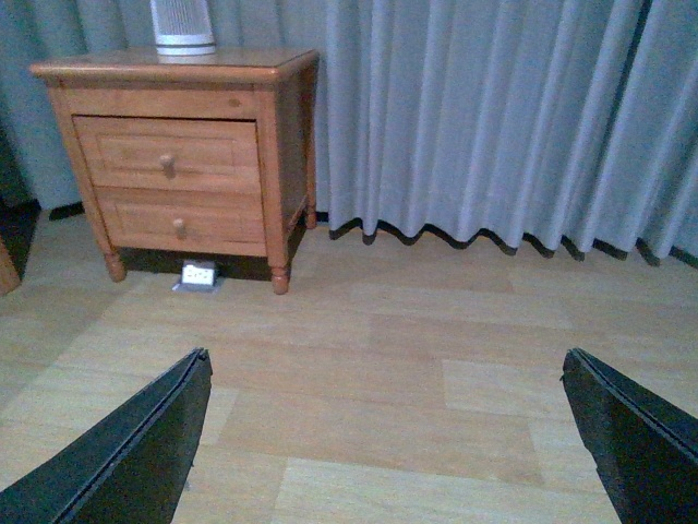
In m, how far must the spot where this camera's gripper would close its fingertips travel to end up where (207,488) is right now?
0.653

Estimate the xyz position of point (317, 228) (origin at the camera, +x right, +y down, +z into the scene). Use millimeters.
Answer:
(-99, -121, 1372)

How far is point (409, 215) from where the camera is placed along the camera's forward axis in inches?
45.97

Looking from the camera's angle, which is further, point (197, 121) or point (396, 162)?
point (396, 162)

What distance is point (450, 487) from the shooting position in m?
0.646

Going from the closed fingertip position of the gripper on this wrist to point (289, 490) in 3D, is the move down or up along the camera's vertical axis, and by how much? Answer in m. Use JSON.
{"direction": "down", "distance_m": 0.308}

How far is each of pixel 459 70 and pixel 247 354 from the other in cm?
79.2

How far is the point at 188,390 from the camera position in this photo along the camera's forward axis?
0.088 m

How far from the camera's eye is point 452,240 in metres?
1.306

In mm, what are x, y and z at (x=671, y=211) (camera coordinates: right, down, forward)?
(791, -137, 1056)

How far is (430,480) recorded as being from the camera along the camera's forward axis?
65.6 centimetres

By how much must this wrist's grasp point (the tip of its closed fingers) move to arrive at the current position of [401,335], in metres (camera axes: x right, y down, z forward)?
(0.107, 0.128, 0.853)

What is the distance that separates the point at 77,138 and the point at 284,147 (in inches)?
16.27

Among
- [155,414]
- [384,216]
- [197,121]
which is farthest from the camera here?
[384,216]

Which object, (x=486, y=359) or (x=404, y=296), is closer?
(x=486, y=359)

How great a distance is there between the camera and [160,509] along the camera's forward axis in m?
0.080

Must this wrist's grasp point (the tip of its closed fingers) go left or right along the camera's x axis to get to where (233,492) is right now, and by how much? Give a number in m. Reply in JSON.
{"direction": "left", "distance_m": 0.177}

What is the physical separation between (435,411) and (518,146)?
0.677 meters

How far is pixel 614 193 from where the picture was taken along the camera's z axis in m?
1.090

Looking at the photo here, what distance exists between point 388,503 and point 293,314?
492 mm

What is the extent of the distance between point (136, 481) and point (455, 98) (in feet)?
3.572

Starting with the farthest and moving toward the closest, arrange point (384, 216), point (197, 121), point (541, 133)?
point (384, 216) → point (541, 133) → point (197, 121)

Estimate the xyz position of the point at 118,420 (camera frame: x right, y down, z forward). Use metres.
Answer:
(-0.040, 0.027, 0.075)

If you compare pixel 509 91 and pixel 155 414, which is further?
pixel 509 91

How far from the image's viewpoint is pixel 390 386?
0.818 m

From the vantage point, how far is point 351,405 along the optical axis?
0.780 m

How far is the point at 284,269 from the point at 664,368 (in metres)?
0.805
